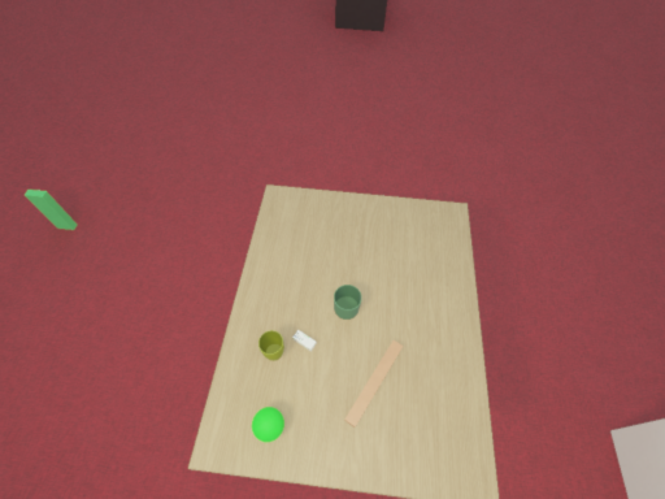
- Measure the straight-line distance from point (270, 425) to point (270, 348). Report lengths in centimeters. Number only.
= 18.6
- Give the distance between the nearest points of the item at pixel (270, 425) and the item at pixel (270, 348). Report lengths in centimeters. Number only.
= 10.0
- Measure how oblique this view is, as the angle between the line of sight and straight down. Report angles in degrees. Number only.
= 33
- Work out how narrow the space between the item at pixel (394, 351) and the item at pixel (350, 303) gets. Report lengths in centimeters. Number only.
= 10.7
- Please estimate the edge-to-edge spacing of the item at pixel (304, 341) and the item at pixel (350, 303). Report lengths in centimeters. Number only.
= 8.7
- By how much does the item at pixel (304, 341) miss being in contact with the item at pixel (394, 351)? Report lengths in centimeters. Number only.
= 14.8
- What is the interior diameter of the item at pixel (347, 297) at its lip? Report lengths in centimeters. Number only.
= 6.4
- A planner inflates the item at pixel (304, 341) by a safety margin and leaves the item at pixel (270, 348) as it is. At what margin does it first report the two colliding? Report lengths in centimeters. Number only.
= 2.9
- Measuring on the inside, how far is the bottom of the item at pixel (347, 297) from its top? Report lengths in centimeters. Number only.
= 5.9
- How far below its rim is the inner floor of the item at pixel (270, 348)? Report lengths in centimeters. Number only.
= 6.9
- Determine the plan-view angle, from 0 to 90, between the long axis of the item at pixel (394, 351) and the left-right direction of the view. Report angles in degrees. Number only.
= 56
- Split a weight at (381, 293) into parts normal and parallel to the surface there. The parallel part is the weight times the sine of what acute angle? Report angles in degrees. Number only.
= 0
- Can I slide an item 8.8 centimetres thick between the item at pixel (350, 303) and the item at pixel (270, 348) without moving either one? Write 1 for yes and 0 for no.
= 1
